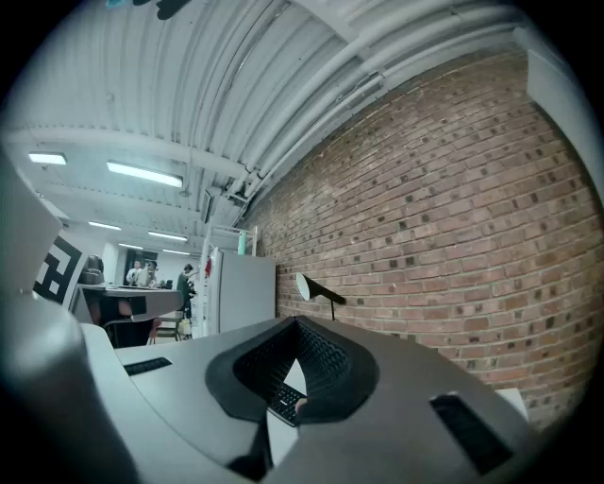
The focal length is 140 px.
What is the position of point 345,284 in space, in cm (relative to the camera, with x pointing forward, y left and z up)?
(79.8, -26.5, -23.5)

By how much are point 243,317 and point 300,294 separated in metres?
0.48

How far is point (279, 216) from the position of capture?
5.055ft

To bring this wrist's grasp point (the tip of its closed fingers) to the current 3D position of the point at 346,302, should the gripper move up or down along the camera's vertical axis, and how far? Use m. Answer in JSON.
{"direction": "down", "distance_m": 0.287}

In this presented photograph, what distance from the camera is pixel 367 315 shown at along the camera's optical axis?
0.66 meters

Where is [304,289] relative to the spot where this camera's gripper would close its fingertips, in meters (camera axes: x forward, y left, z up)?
(0.605, -0.026, -0.181)

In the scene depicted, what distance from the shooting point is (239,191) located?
6.387 ft

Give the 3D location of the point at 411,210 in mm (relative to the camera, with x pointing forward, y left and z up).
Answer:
(574, -528, 161)

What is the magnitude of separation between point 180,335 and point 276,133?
3529mm

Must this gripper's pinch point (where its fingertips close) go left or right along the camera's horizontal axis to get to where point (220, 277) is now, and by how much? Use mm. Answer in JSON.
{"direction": "left", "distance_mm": 589}

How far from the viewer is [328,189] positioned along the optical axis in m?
1.03

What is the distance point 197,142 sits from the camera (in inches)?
52.31

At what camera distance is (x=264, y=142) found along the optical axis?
45.57 inches

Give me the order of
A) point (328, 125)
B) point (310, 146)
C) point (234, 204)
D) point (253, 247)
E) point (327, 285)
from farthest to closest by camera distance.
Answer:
point (234, 204), point (253, 247), point (310, 146), point (328, 125), point (327, 285)

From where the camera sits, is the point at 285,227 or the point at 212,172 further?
the point at 212,172

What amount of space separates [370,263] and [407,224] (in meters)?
0.27

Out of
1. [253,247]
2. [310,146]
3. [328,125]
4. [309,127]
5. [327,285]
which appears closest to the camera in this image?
[327,285]

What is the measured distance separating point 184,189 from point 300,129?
185.5cm

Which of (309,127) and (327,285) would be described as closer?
(327,285)

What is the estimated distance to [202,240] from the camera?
3.67 meters

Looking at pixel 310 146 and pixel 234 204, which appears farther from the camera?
pixel 234 204

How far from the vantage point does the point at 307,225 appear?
3.797ft

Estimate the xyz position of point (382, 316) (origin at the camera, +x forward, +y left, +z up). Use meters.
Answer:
(0.598, -0.401, -0.353)

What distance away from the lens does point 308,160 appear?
4.297 ft

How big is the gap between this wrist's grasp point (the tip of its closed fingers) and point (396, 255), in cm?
68.2

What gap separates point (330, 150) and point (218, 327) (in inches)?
65.06

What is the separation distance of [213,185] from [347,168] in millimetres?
2257
